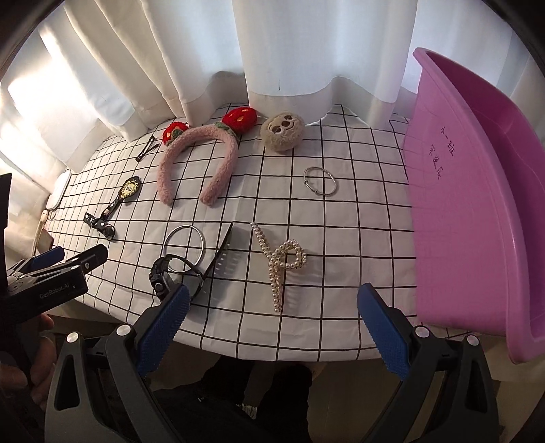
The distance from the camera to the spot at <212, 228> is 28.5 cm.
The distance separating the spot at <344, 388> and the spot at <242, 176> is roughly 92.4 cm.
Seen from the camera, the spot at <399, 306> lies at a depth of 21.7 cm.
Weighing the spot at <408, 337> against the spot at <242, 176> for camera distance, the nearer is the spot at <408, 337>.
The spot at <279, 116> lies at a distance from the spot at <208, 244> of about 22.7 cm.
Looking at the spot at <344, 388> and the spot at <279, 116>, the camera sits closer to the spot at <279, 116>.
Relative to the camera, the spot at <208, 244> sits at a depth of 27.8 cm.
